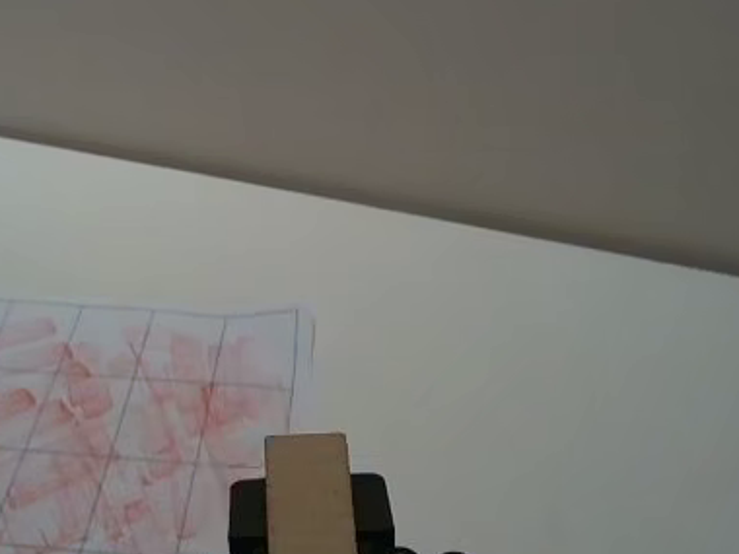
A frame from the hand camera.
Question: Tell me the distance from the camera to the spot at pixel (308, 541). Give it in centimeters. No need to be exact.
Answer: It's 14 cm away.

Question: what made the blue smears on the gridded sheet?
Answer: the smears are red, not blue; can't tell what made them

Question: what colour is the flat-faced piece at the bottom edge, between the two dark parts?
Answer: tan / light brown

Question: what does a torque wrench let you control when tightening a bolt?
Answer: how much torque is applied

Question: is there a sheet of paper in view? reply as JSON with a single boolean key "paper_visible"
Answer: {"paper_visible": true}

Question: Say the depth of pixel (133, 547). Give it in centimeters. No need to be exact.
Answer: 25 cm.

